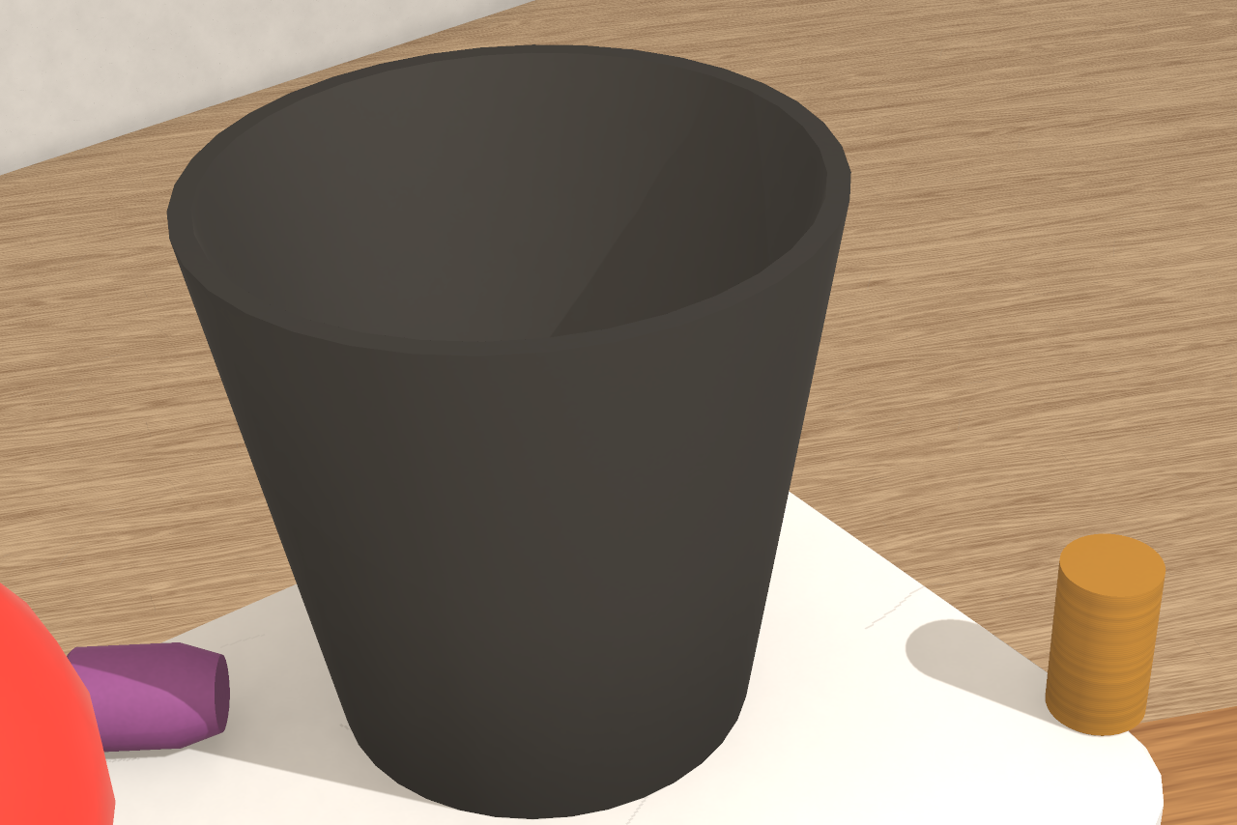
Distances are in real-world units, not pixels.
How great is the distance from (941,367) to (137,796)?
241.2 cm

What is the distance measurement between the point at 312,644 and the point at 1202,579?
2.069m

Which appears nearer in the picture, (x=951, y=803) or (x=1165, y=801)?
(x=951, y=803)

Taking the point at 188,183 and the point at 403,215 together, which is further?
the point at 403,215

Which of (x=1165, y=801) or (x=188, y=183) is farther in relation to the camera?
(x=1165, y=801)

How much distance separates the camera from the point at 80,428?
2590 mm

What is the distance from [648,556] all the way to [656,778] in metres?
0.045

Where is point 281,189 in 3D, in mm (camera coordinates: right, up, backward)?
(-46, 31, -276)

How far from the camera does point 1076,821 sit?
270 millimetres

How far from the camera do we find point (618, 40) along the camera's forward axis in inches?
141.78

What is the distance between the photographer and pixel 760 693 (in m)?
0.294

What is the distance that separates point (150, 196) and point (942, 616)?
2965 millimetres

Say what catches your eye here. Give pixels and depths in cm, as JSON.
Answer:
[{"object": "cup", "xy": [524, 482], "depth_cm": 23.1}]

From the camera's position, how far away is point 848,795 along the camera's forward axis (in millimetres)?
275

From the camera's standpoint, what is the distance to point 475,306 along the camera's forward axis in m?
0.302

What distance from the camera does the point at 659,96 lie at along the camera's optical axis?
11.20 inches

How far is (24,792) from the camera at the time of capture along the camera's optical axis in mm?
212

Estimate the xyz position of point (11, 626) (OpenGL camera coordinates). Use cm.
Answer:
(-6.8, -2.4, -22.4)
